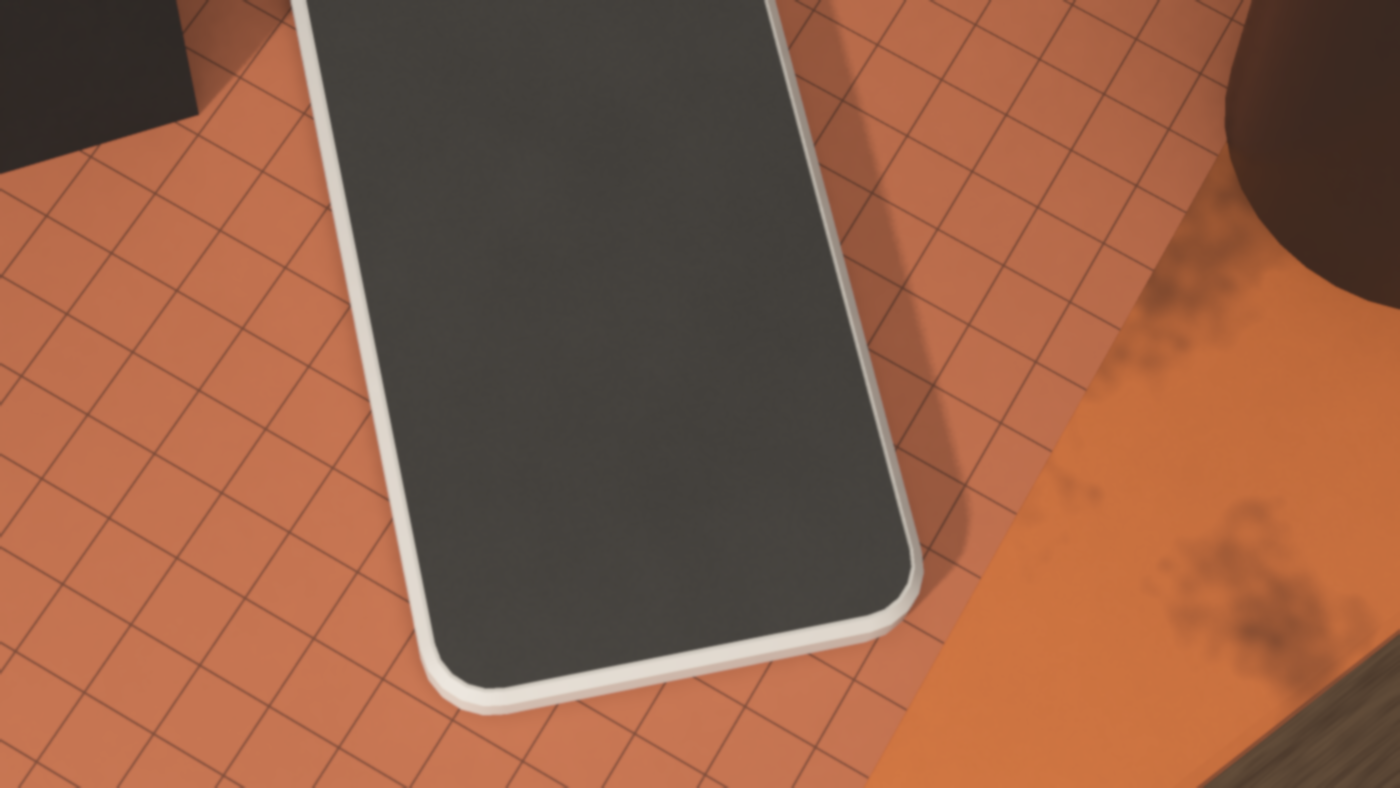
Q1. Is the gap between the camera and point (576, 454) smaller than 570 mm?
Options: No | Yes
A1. Yes

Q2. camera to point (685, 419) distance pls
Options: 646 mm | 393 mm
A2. 393 mm

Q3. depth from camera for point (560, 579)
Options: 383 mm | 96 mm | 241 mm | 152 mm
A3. 383 mm

